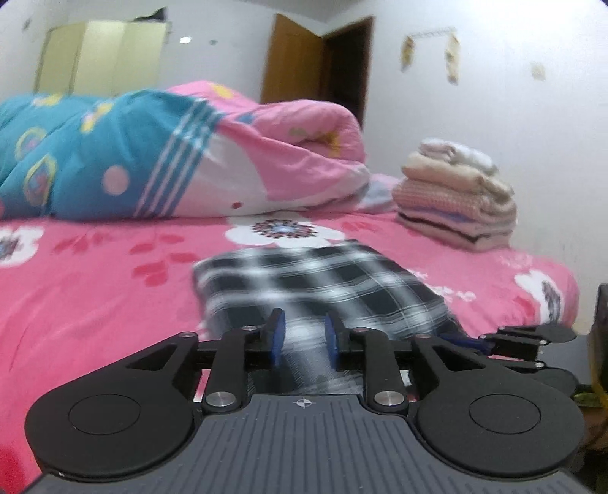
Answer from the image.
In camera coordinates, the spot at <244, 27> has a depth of 2.120 m.
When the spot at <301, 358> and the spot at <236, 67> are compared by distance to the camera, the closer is the spot at <301, 358>.
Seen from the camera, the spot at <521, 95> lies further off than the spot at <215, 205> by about 0.471 m.
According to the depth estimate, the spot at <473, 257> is 0.538 m from the camera.
